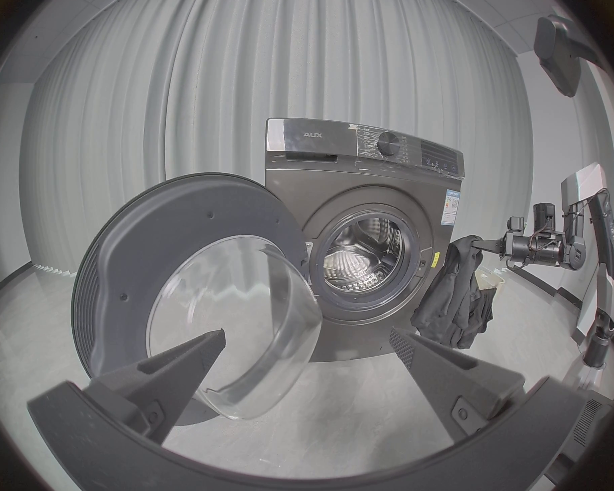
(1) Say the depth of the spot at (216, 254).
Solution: 218 millimeters, roughly.
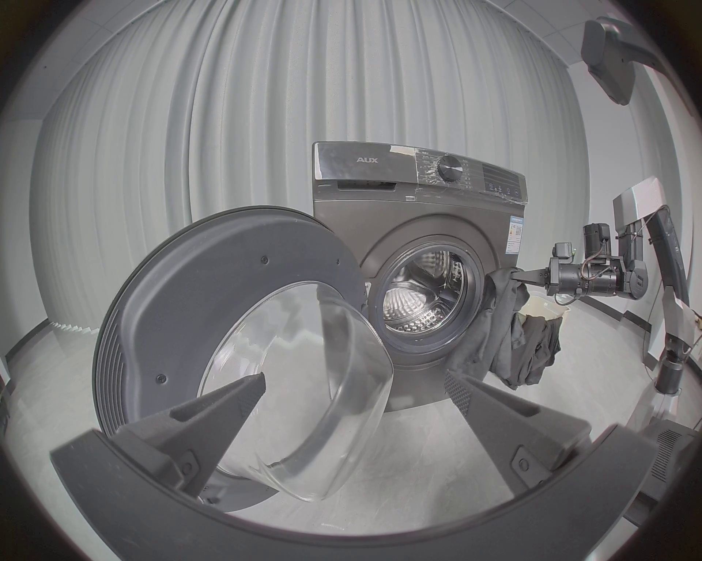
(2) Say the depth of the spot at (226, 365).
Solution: 144 millimeters, roughly.
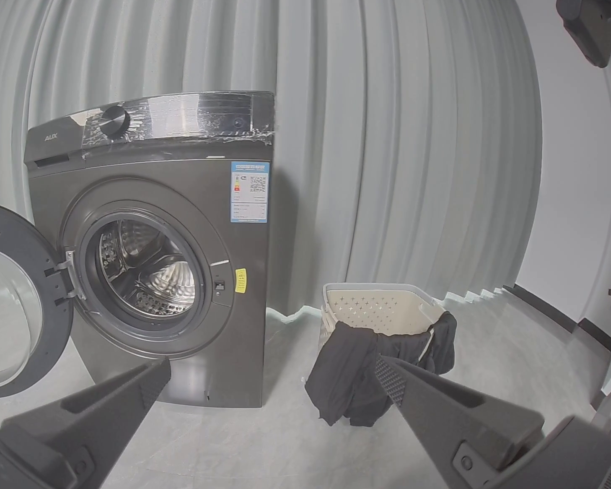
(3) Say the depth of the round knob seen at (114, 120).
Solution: 270 millimeters, roughly.
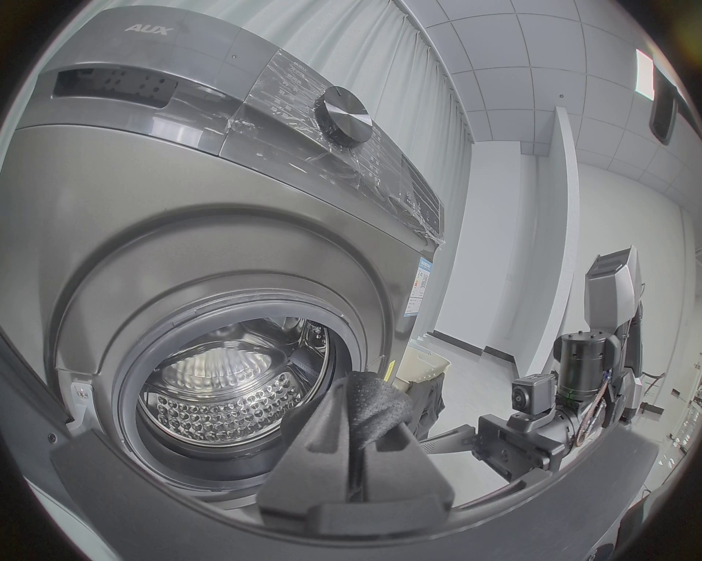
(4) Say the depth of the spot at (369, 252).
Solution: 226 millimeters, roughly.
